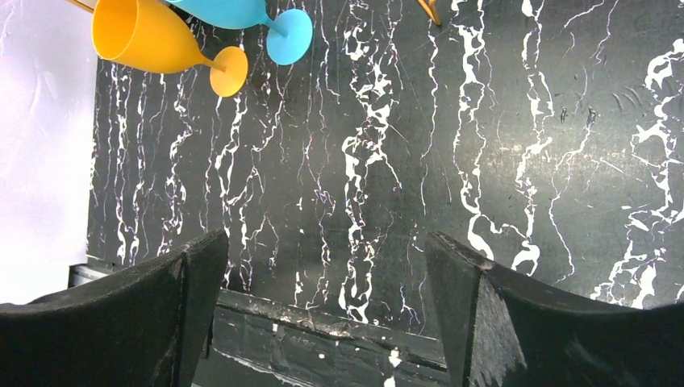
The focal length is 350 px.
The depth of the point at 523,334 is 7.1 cm.
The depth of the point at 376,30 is 40.6 cm.
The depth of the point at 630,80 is 29.5 cm.
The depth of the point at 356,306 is 40.7 cm.
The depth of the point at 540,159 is 32.4 cm.
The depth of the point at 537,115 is 32.6 cm.
